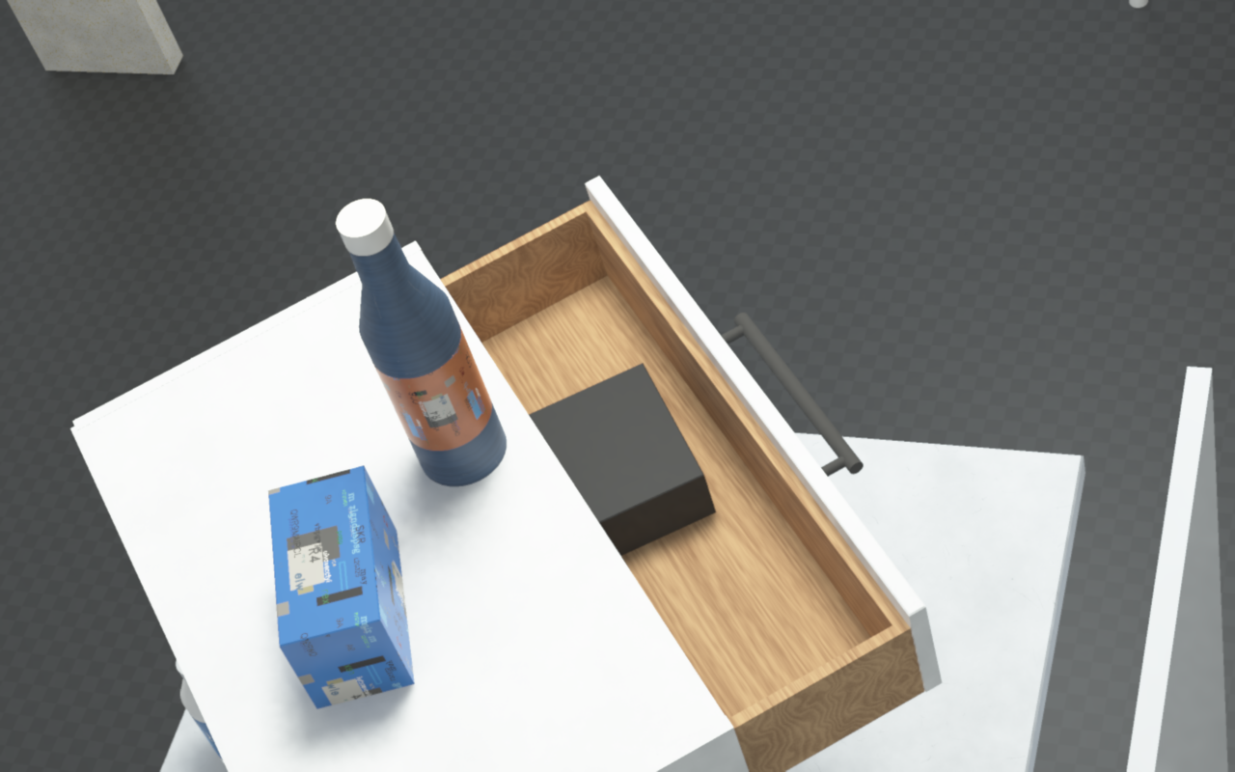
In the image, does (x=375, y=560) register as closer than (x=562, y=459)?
Yes

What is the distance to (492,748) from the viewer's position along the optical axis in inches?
56.45

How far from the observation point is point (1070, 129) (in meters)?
3.501

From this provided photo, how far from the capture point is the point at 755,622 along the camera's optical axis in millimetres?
1570

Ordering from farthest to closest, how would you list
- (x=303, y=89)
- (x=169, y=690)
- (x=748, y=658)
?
(x=303, y=89) > (x=169, y=690) > (x=748, y=658)

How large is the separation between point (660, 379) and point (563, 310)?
10.8 centimetres

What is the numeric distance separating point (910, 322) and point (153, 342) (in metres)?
1.158

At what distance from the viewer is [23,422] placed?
11.785 ft

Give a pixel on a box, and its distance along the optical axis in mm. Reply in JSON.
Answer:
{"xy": [627, 458], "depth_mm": 1621}

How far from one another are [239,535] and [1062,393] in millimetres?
1838

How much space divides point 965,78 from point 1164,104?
30.4 cm

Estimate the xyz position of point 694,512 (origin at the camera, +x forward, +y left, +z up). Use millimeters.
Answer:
(1623, -52, -86)

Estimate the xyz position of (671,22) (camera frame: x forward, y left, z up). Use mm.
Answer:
(3833, -86, 585)

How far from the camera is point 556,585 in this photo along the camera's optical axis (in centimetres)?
149.9

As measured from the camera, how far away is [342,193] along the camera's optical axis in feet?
12.308

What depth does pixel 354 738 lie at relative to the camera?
1.460 meters

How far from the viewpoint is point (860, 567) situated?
149.2cm

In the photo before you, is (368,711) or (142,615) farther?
(142,615)
